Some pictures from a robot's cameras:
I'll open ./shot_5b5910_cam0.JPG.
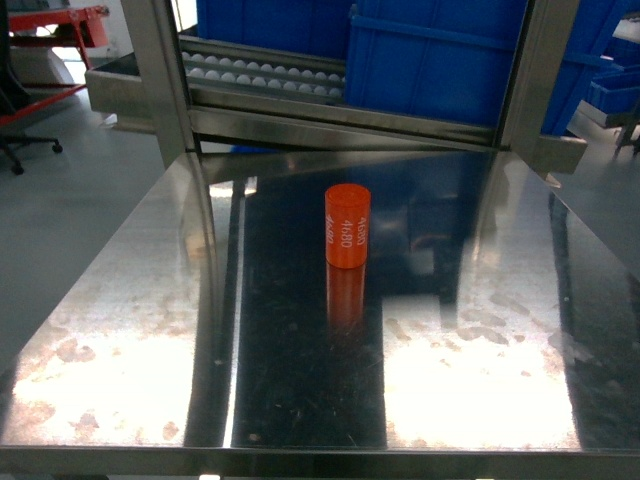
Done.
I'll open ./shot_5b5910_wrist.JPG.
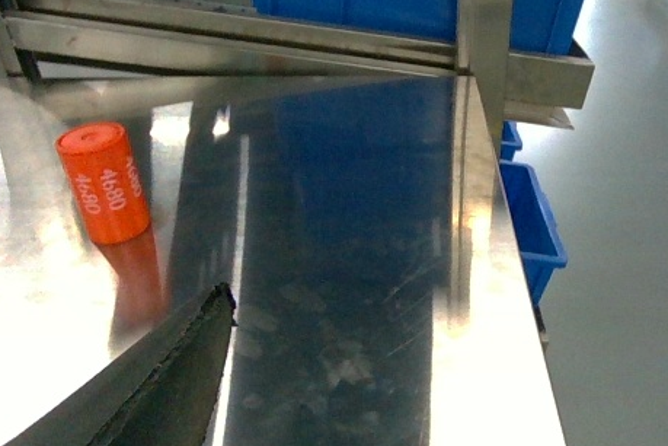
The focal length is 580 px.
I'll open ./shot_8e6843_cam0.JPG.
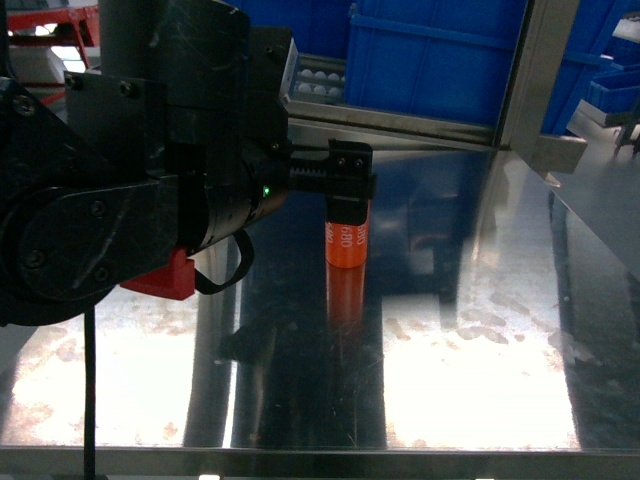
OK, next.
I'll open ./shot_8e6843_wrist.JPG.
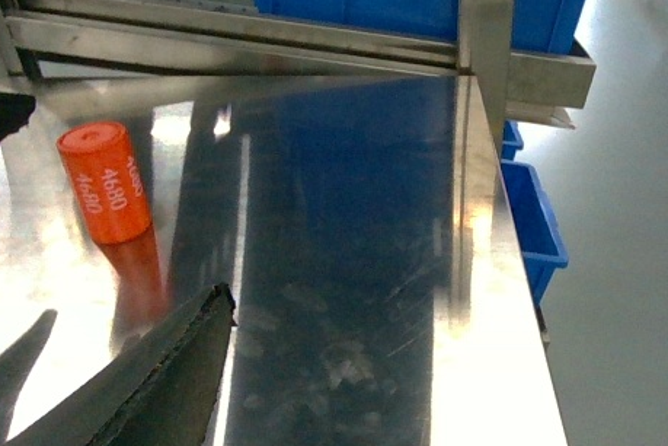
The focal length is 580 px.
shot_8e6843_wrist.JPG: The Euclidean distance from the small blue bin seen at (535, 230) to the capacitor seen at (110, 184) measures 938 mm.
